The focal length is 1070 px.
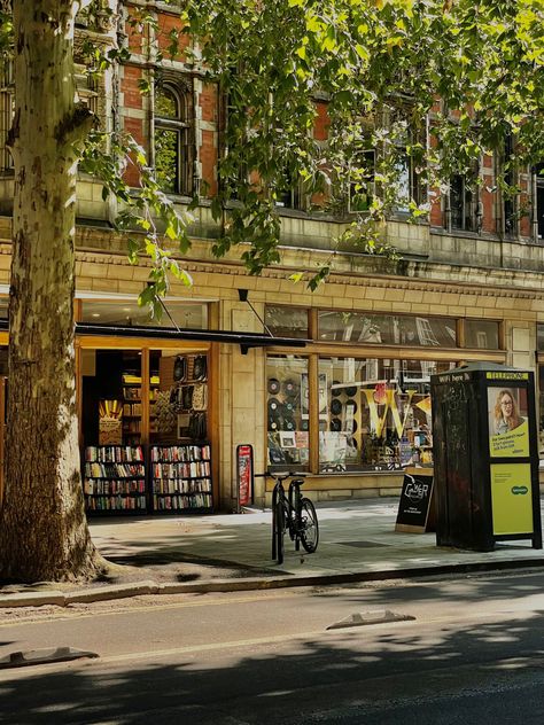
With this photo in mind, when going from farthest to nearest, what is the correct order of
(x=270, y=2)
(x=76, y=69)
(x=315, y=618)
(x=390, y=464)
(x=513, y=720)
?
(x=390, y=464)
(x=76, y=69)
(x=270, y=2)
(x=315, y=618)
(x=513, y=720)

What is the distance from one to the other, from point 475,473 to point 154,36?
11048mm

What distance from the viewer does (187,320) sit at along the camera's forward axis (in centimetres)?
2072

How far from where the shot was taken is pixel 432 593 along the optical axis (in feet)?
36.2

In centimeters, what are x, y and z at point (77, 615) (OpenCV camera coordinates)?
(-180, 234, 988)

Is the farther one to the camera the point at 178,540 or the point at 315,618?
the point at 178,540

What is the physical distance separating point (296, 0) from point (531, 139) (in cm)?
624

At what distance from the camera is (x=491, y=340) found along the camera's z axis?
1001 inches

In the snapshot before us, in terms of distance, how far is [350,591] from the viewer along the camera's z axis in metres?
11.4

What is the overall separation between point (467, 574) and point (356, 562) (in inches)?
52.7

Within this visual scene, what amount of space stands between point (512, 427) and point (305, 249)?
8.34 meters

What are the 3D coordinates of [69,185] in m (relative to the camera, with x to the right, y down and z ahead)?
(-2.17, -1.90, 11.48)

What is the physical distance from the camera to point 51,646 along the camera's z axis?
8.24 m

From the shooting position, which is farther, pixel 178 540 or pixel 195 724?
pixel 178 540

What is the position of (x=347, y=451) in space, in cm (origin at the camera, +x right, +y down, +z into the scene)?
(161, 191, 2297)

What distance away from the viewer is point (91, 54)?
51.4ft

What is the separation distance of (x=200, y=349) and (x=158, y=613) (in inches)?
438

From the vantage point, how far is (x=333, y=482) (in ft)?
74.0

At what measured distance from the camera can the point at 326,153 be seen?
60.1 feet

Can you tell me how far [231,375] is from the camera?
20812mm

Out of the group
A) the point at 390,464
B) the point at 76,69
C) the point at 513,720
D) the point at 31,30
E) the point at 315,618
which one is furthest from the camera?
the point at 390,464

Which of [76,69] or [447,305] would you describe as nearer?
[76,69]

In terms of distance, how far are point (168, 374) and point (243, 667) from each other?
13.5 m
